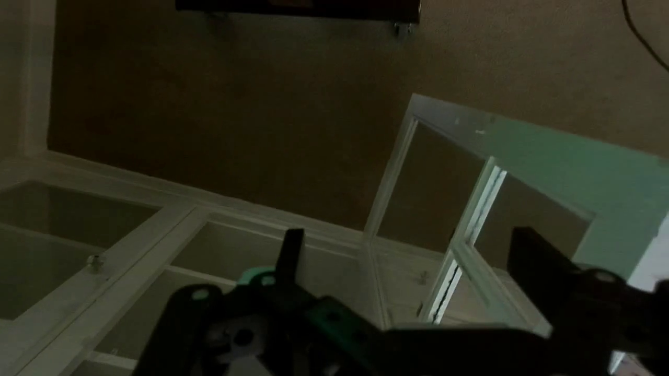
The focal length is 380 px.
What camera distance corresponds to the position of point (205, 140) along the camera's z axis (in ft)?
3.952

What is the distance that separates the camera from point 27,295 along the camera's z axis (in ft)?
2.166

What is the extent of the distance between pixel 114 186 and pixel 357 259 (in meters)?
0.770

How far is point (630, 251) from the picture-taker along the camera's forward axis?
24.4 centimetres

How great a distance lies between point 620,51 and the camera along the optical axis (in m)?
1.134

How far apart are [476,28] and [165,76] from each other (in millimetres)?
928

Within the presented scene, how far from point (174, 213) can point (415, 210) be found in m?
0.745

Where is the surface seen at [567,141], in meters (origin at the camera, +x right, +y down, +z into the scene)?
(0.203, -0.042, 0.337)

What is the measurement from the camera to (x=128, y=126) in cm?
119.2

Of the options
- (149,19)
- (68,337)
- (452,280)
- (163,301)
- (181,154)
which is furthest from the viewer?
(181,154)

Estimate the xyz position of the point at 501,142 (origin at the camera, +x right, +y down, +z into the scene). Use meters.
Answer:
(0.200, -0.058, 0.464)

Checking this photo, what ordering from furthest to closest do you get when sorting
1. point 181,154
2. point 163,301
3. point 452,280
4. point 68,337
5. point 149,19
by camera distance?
point 181,154
point 149,19
point 163,301
point 68,337
point 452,280

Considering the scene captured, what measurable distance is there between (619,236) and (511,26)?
41.18 inches

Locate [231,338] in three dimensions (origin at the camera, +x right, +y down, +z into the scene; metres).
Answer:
(-0.031, 0.044, 0.112)

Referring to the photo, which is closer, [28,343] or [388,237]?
[28,343]

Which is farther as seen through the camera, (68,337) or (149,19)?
(149,19)

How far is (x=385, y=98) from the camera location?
1.169 m

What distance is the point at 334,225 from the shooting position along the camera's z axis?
1289 millimetres

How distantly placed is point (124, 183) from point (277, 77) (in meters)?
0.576

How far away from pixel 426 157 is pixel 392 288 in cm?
44.2

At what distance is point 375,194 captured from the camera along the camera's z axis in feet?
4.144

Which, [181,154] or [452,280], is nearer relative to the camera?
[452,280]

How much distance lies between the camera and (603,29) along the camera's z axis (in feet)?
3.661
